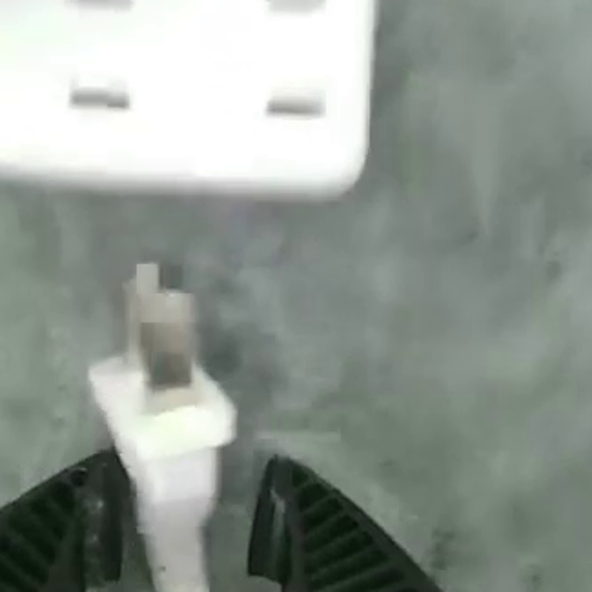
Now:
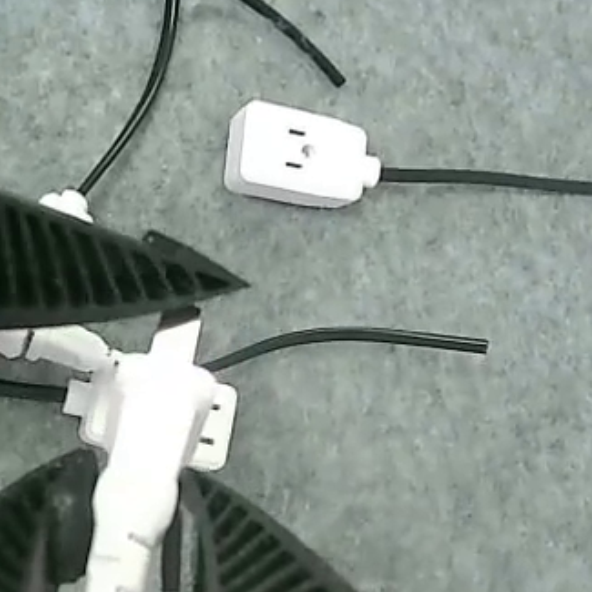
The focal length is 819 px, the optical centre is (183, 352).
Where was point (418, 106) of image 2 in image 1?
out of view
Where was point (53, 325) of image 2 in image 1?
moved
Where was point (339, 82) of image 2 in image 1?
out of view
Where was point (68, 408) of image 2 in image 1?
out of view
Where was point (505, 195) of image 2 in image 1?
out of view
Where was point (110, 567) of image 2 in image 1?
moved
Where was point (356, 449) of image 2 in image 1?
out of view
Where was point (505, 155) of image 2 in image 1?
out of view
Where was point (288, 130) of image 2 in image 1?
out of view
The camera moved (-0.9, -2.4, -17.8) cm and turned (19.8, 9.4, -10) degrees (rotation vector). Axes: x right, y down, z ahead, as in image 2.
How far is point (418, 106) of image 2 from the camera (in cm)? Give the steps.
In image 1: out of view, so can't triangulate
Depth by eye: about 33.9 cm
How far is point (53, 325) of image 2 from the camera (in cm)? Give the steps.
In image 1: it moved, so can't triangulate
Depth by eye: about 12.2 cm
